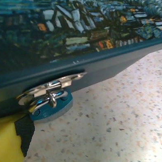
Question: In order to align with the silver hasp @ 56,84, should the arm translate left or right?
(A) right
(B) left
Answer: B

